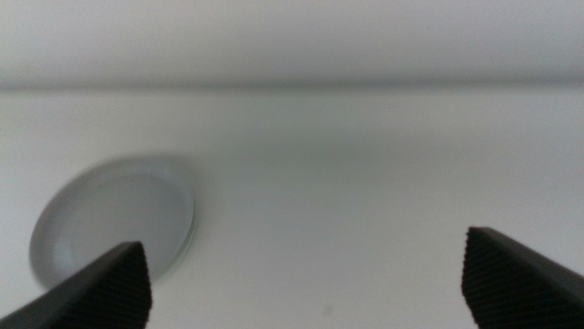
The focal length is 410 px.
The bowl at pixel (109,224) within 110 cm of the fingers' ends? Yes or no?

yes

